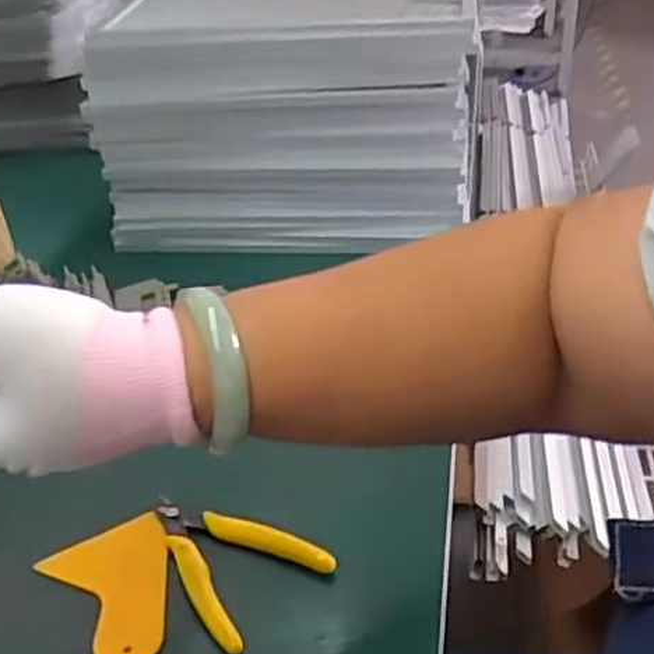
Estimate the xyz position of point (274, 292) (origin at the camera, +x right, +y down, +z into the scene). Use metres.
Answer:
(-0.023, -0.015, 0.354)

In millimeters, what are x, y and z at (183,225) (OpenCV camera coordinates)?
(-135, -95, 755)

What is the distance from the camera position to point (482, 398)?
0.371m

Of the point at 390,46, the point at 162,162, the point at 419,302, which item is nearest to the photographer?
the point at 419,302

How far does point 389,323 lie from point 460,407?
0.181 feet

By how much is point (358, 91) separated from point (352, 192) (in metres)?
0.087

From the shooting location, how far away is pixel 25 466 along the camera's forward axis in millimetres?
309

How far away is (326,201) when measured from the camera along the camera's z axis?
72.9 cm

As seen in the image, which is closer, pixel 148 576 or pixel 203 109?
pixel 148 576

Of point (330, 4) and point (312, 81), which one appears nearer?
point (312, 81)

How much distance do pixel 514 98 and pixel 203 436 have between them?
121.3 cm

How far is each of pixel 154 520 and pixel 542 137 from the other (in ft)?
3.360

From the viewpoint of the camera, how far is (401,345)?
1.167ft

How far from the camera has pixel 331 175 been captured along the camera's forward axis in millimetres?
713

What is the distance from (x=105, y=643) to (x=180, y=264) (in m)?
0.432

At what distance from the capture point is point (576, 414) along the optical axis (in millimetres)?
381

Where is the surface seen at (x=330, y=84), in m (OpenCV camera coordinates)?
(0.003, -0.201, 0.671)

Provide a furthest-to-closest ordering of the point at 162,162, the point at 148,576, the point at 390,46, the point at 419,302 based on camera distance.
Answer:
the point at 162,162
the point at 390,46
the point at 148,576
the point at 419,302

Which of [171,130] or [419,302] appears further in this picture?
[171,130]

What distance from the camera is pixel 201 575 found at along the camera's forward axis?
0.456 m

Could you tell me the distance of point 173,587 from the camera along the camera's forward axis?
17.93 inches

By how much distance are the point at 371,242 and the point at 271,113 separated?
145 mm

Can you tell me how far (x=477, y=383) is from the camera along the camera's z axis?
1.200 feet
